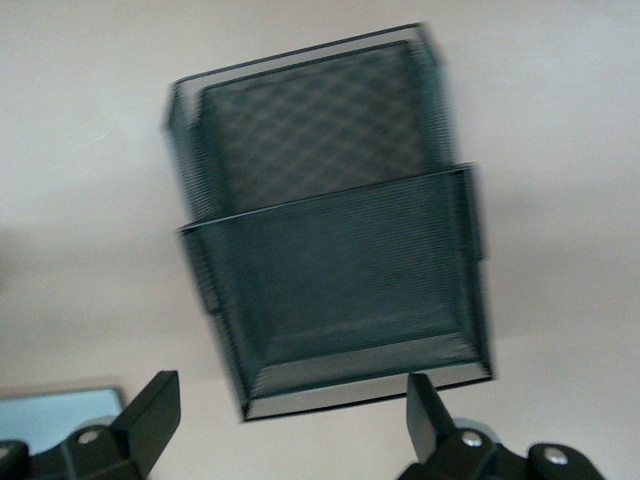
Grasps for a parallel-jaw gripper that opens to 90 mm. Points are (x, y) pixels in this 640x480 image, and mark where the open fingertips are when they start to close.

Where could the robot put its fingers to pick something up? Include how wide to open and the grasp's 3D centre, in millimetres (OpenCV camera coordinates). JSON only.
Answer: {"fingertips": [[354, 169], [357, 201]], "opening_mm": 29, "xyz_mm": [30, -50, 348]}

